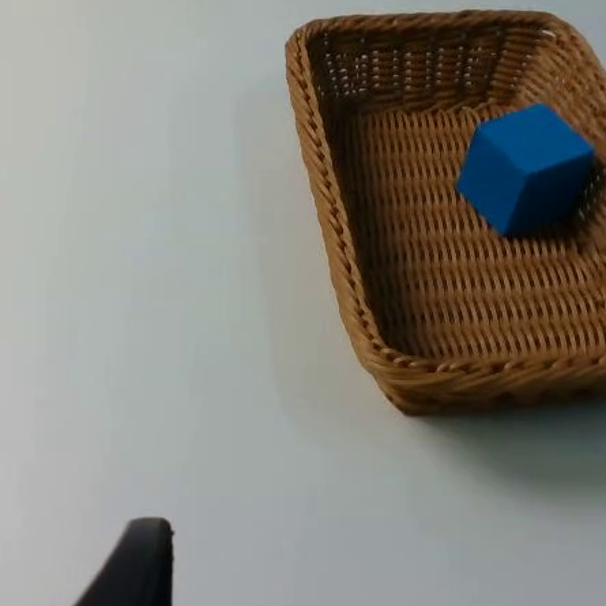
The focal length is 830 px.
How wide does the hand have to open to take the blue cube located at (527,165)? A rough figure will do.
8 cm
